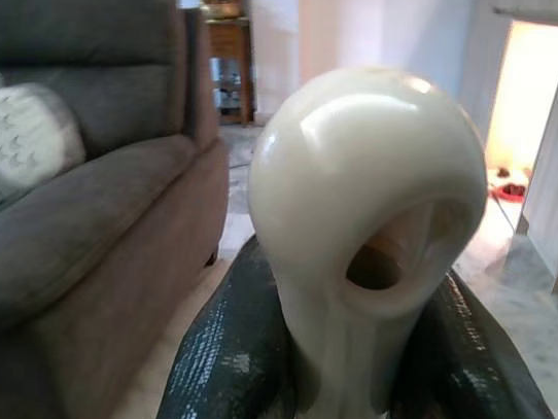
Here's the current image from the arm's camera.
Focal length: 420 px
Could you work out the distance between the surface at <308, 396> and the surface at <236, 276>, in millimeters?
24 mm.

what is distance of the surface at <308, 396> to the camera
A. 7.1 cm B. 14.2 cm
A.

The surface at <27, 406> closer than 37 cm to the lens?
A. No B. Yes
A.

